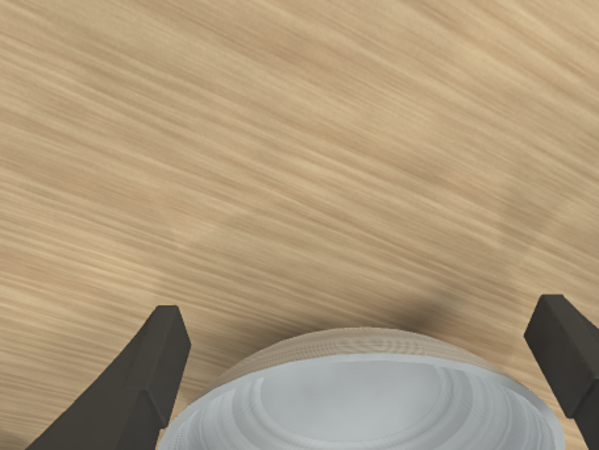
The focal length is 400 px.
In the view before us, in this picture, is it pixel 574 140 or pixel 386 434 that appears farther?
pixel 386 434

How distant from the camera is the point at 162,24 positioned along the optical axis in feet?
0.30

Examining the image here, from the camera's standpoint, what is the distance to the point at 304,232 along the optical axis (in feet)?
0.40

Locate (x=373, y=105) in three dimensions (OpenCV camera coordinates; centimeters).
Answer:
(1.9, -3.1, 10.0)

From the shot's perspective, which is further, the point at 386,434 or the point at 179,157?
the point at 386,434

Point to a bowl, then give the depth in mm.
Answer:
(364, 409), 171 mm

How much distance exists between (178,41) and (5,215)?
77 millimetres

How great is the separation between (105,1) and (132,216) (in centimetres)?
5.8

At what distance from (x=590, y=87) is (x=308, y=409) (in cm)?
15.3

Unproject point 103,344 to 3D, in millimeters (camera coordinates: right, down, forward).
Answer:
(-75, 45, 155)

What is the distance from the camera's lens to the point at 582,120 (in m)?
0.10

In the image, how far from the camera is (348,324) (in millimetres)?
146

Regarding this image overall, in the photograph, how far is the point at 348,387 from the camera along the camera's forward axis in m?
0.16

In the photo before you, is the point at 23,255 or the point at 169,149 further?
the point at 23,255

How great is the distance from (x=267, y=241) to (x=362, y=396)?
0.09 meters

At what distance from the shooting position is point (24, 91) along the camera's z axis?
10.0 cm

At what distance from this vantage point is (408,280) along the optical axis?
13.4cm

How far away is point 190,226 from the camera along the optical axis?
4.84 inches
